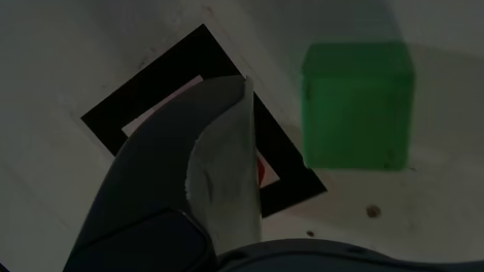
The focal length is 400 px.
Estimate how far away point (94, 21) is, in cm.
19.9
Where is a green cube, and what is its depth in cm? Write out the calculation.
Pixel: (358, 85)
Opposite edges: (302, 106), (411, 106)
Span in pixels = 411 - 302 = 109 px
Physical span ≈ 3.8 cm
Distance from the camera = focal length · physical span / span in pixels = 400 · 3.8 / 109 = 13.9 cm
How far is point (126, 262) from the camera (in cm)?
6.5
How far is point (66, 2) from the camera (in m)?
0.198
